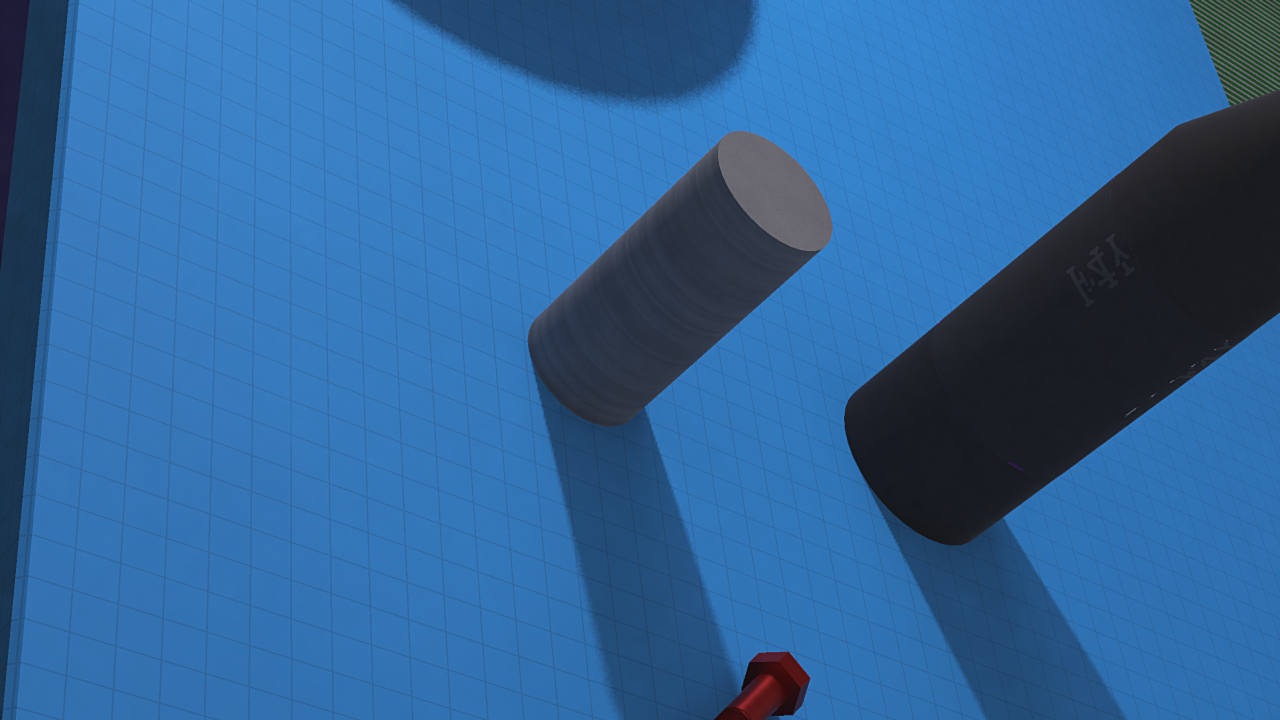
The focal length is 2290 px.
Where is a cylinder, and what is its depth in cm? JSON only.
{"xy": [679, 279], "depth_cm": 59.9}
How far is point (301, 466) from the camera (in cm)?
55.1
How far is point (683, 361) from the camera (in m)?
0.620
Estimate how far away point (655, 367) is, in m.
0.619
